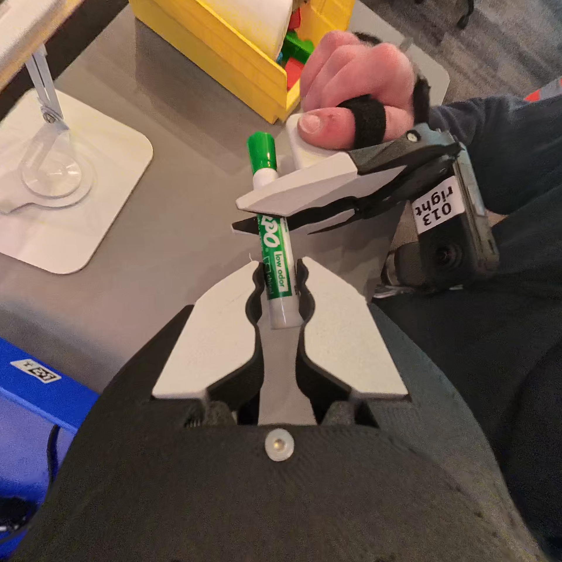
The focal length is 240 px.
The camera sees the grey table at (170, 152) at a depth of 14 in.
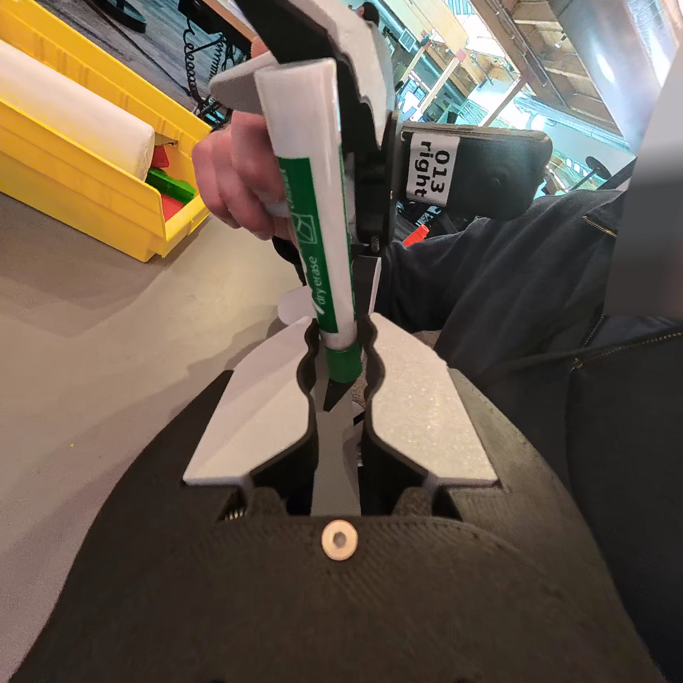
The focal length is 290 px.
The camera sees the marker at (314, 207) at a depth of 3 in.
